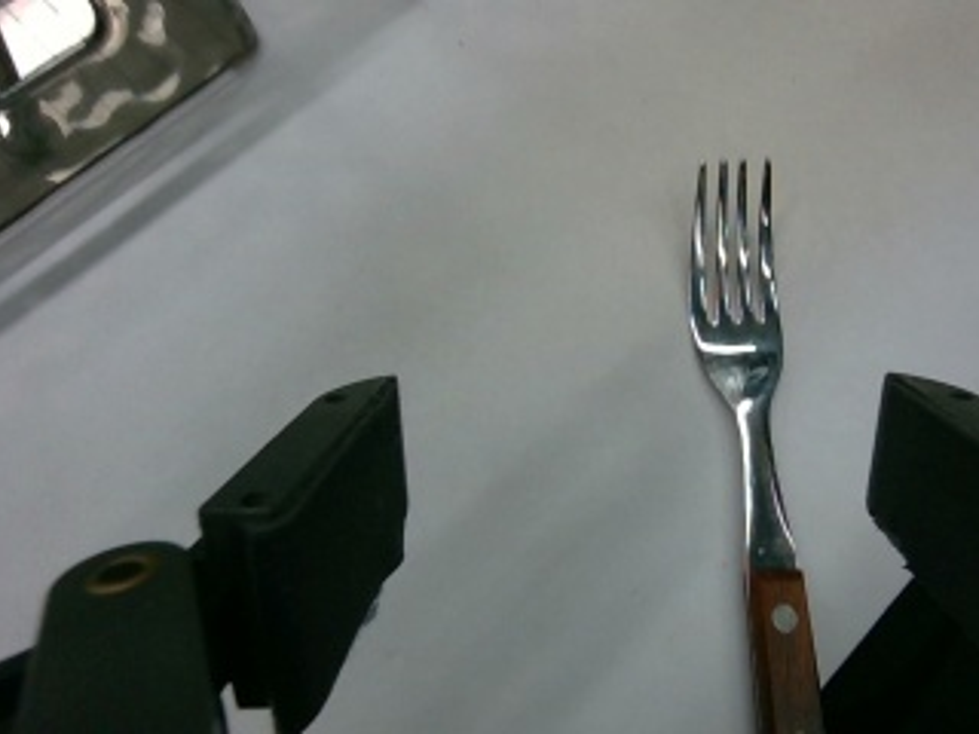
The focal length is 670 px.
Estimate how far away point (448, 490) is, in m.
0.167
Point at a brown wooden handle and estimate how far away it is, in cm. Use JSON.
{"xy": [787, 686], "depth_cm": 14.9}
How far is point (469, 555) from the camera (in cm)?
16.2
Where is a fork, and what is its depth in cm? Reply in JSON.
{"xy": [732, 292], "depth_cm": 18.5}
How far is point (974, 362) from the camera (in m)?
0.180
